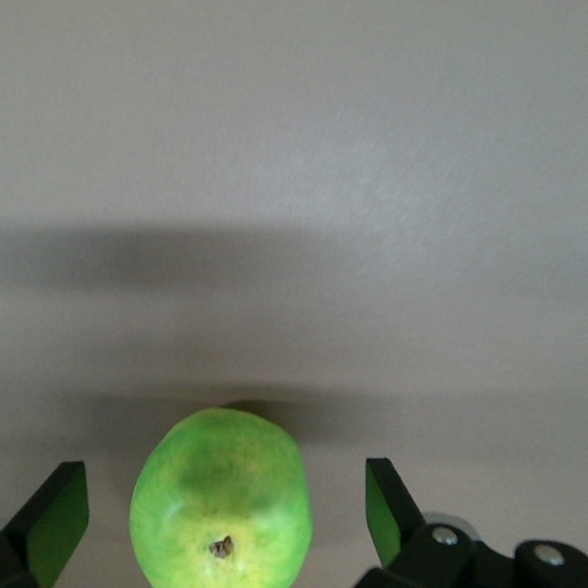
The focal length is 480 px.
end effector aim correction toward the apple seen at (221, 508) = Left by 0.2 cm, down by 1.7 cm.
